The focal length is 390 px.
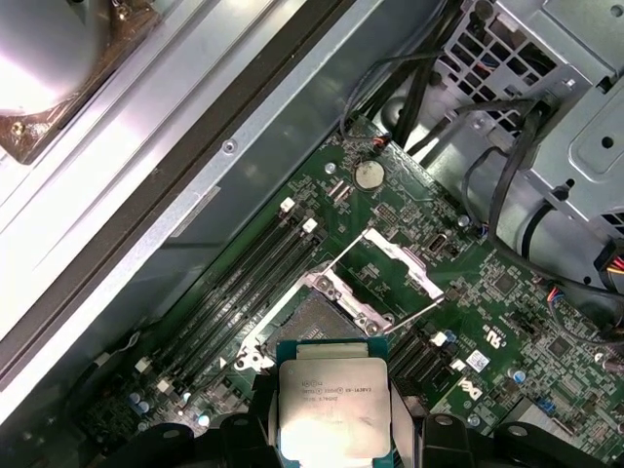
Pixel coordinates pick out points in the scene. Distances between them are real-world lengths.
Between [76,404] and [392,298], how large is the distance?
0.719 feet

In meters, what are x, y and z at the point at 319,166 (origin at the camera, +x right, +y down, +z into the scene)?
(0.005, -0.052, 0.275)

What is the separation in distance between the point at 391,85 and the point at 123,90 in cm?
20.9

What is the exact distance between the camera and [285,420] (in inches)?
5.65

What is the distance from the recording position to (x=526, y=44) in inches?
7.96

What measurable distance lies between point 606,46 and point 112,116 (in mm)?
325

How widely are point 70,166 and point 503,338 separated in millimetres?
352

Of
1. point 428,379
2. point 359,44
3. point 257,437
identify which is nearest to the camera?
point 257,437

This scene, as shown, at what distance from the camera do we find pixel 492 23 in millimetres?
208

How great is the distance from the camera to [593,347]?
26.8 centimetres

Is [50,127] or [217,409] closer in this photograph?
[217,409]

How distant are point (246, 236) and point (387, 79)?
0.157 m

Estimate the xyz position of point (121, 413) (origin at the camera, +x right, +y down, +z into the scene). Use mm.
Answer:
(-138, 127, 277)

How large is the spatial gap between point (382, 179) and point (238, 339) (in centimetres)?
15.2

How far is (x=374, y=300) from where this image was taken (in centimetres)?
27.3

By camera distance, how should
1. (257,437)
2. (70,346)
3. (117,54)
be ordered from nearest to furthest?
1. (257,437)
2. (70,346)
3. (117,54)

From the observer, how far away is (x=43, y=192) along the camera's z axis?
11.94 inches

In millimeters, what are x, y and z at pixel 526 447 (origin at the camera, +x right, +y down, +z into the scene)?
(53, 51, 94)

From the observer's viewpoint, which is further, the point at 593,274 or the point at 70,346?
the point at 593,274

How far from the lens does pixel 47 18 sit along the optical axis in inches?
9.68

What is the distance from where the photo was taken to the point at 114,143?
11.88 inches

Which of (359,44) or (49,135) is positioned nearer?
(359,44)

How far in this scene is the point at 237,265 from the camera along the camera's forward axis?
10.70 inches
